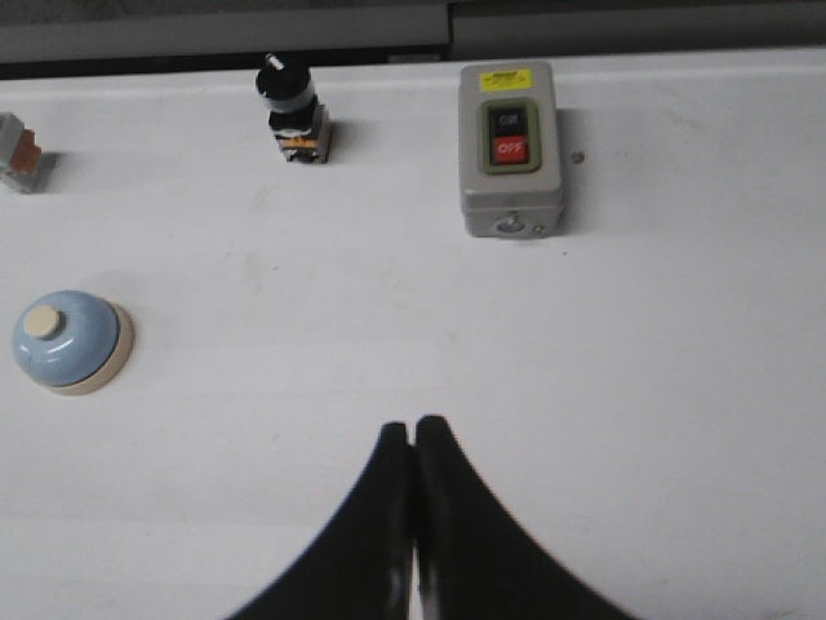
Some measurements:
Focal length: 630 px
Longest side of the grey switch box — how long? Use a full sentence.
Measured end to end, the grey switch box is approximately 0.108 m.
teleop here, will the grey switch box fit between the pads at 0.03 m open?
Nope.
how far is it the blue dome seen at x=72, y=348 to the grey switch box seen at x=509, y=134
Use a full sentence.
From the blue dome seen at x=72, y=348 to the grey switch box seen at x=509, y=134 it is 0.277 m.
